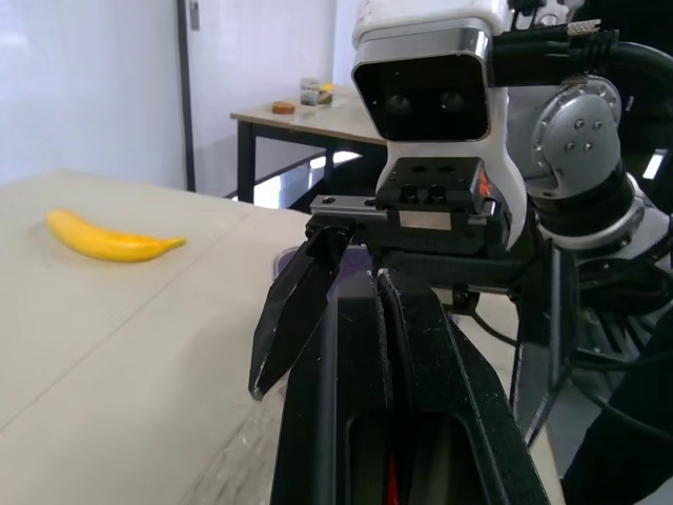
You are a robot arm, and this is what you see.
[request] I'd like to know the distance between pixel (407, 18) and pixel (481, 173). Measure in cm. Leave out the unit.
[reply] 5.7
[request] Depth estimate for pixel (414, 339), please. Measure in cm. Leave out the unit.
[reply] 6.6
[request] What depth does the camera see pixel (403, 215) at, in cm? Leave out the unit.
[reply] 14.6
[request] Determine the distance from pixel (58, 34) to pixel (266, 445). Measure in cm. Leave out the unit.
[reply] 93.4
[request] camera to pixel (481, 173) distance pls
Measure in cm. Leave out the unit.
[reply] 14.5
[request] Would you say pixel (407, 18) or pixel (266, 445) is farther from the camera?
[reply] pixel (266, 445)
